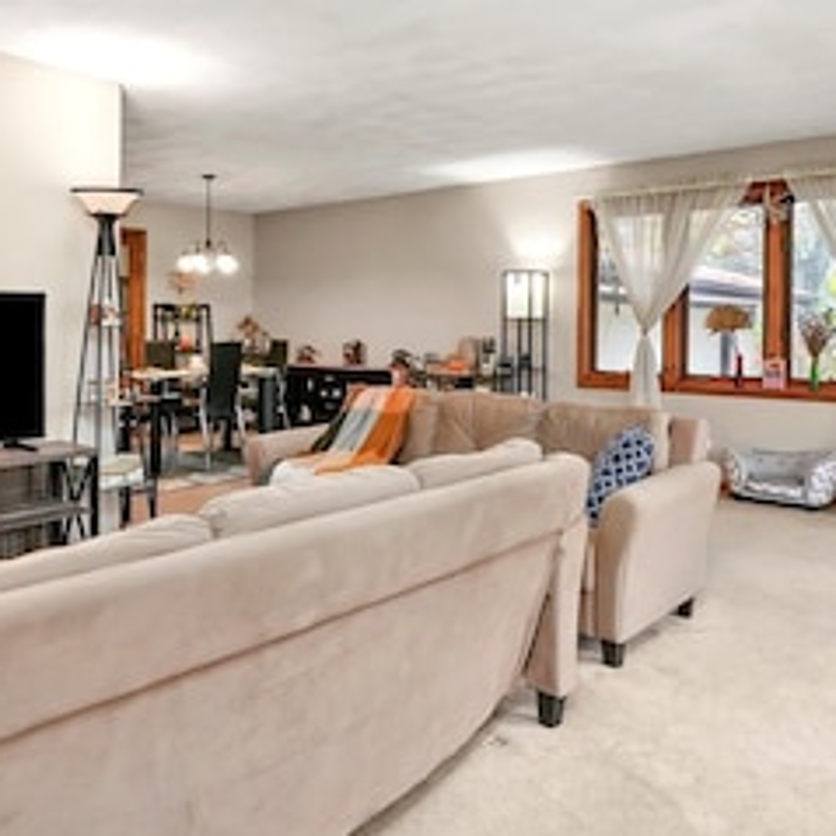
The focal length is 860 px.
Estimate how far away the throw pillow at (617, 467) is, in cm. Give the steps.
Edge pixels: (586, 504), (657, 447)
True size ≈ 36.0 cm
Size in pixels = √((657 - 586)² + (504 - 447)²) = 91 px
Depth = focal length × true size / size in pixels = 860 × 36.0 / 91 = 340.2 cm
